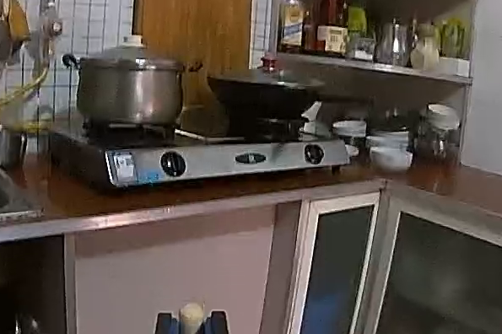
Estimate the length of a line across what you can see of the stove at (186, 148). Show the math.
Physical size ≈ 76.1 cm
Edges: (50, 153), (344, 144)
Size in pixels = √((344 − 50)² + (153 − 144)²) = 294 px
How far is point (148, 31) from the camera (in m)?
1.488
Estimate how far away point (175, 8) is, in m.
1.516
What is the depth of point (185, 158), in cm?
108.1
